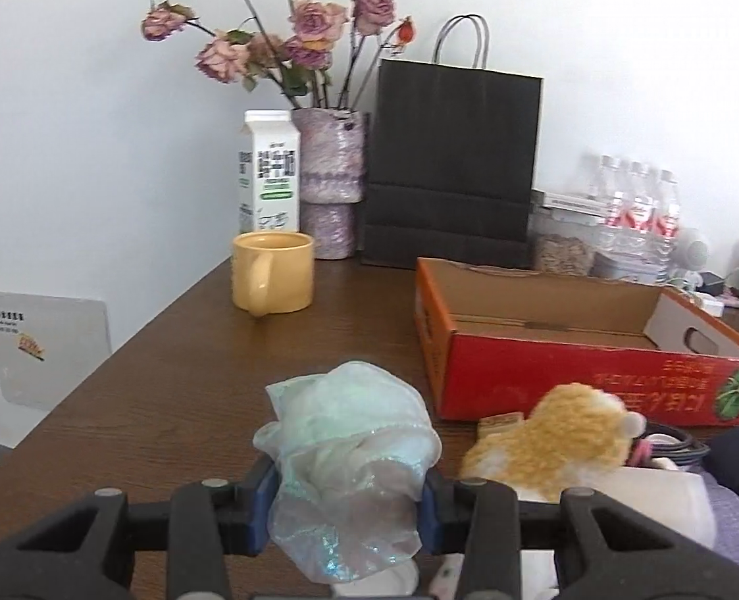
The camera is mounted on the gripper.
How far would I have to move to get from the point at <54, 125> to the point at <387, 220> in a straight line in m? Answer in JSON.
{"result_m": 0.737}

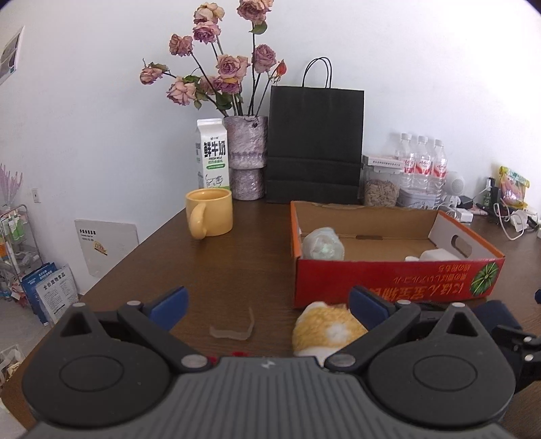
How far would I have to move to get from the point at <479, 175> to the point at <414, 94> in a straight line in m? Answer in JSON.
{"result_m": 0.391}

